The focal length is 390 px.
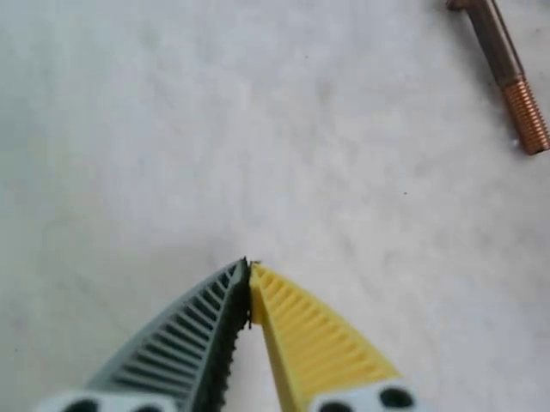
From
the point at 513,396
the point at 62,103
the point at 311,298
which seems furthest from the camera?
the point at 62,103

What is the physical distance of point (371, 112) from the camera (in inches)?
6.03

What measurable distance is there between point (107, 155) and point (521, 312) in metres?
0.16

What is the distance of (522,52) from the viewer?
0.16m

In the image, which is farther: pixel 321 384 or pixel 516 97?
pixel 516 97

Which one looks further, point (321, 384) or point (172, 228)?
point (172, 228)

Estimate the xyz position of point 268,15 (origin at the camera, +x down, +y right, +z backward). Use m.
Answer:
(-0.079, -0.003, -0.161)

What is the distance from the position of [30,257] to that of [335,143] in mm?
123

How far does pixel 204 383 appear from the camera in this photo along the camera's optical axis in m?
0.08

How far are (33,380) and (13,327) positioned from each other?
0.81 inches

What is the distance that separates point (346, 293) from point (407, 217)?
36 millimetres

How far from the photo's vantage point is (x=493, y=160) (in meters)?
0.15

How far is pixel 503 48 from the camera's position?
144mm

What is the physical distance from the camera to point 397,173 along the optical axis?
149 mm

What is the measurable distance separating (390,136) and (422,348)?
7.9 cm

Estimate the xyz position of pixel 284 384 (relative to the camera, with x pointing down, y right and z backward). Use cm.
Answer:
(3.9, 0.2, -8.6)

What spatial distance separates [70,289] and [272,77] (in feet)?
0.37

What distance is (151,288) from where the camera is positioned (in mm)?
143

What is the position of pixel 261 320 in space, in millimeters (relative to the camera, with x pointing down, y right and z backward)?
(33, -4, -111)

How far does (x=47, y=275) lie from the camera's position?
0.14m

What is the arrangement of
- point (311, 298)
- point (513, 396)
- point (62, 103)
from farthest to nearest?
point (62, 103) > point (513, 396) > point (311, 298)

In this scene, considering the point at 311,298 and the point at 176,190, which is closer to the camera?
the point at 311,298

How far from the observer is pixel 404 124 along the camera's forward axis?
152mm
